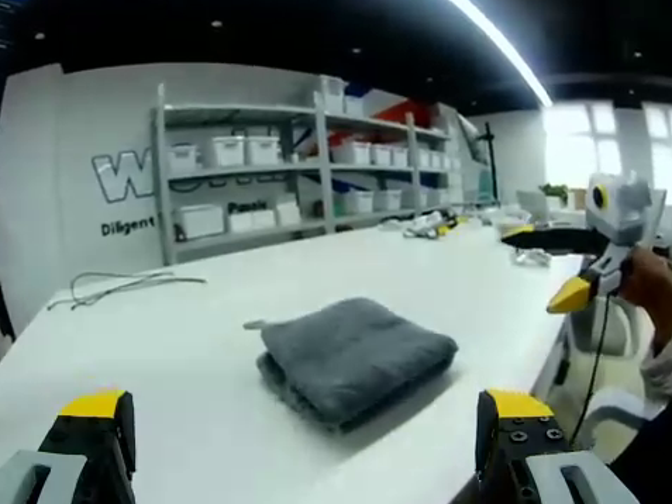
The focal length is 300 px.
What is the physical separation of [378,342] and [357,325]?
4.2 centimetres

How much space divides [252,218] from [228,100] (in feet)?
4.483

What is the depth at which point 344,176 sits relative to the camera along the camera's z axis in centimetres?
386.3

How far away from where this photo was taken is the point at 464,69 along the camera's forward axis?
11.807 feet

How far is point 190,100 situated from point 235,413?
3.118 m

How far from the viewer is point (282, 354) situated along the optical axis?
0.999 feet

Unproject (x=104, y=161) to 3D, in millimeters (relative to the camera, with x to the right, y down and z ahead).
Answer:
(-2048, -863, 2017)

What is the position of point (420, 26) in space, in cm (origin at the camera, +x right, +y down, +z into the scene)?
(102.6, -253.5, 256.3)

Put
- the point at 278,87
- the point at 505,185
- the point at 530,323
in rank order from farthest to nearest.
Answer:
the point at 505,185 > the point at 278,87 > the point at 530,323

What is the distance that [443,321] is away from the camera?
0.472 metres

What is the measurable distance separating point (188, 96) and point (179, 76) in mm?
259

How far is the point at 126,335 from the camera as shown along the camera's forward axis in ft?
1.461

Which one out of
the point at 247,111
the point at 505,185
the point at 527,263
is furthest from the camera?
the point at 505,185

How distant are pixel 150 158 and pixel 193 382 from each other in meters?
2.725

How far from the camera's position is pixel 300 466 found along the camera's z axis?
0.668ft

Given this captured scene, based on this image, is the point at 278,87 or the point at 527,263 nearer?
the point at 527,263

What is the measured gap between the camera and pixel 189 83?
2.459m

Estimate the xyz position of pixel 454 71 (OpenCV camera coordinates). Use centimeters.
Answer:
(184.7, -271.5, 366.2)

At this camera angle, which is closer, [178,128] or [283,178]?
[178,128]

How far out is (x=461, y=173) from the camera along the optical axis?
5242 mm

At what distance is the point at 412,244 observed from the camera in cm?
116.8

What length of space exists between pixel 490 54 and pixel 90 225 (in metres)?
5.139

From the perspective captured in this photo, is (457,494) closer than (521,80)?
Yes
